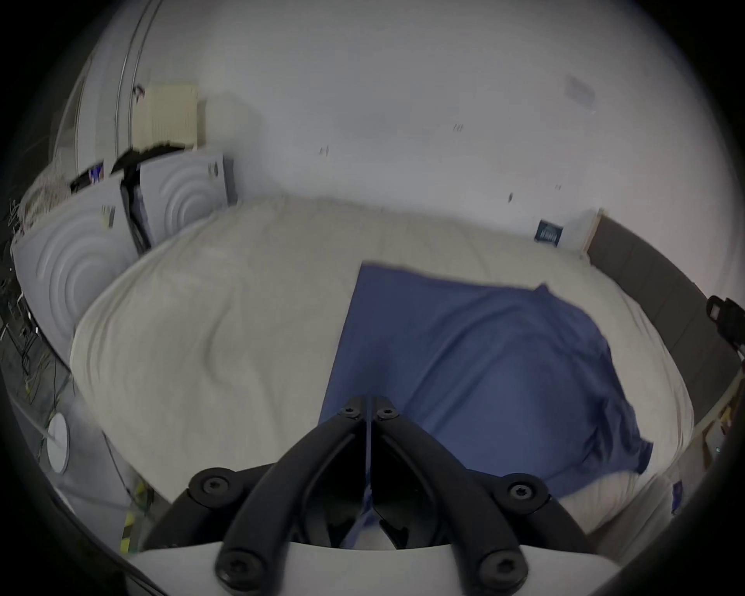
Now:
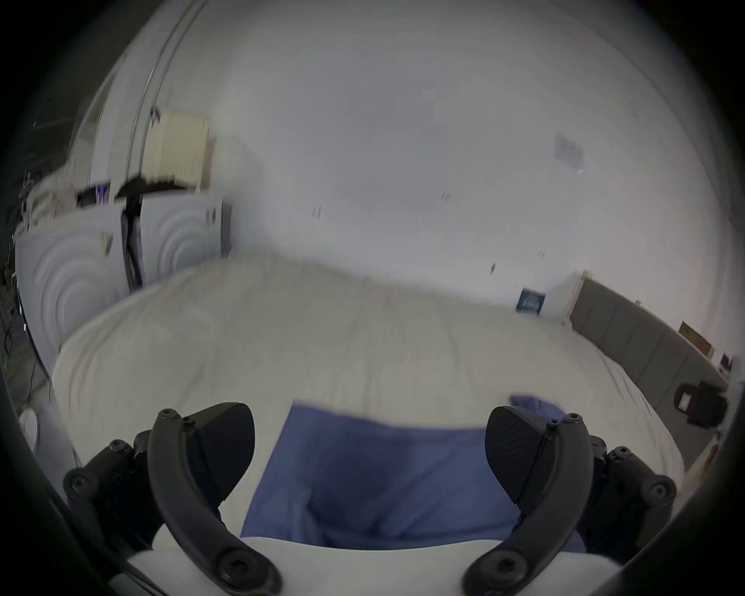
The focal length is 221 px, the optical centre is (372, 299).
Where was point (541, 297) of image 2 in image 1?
[559, 230]
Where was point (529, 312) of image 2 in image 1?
[548, 243]
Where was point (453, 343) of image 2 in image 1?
[482, 262]
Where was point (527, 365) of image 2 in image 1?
[554, 286]
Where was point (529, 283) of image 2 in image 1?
[547, 215]
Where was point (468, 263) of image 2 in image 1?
[485, 192]
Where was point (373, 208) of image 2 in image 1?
[384, 139]
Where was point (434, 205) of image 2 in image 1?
[447, 134]
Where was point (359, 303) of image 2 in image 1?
[382, 228]
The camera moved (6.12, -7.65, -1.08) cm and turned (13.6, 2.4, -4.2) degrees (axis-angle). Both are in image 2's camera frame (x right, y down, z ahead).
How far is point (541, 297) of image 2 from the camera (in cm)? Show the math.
In image 1: (559, 230)
Lens distortion: too large to triangulate
Depth by eye: about 105.8 cm
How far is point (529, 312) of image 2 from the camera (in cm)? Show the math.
In image 1: (548, 243)
Lens distortion: too large to triangulate
Depth by eye: about 105.8 cm
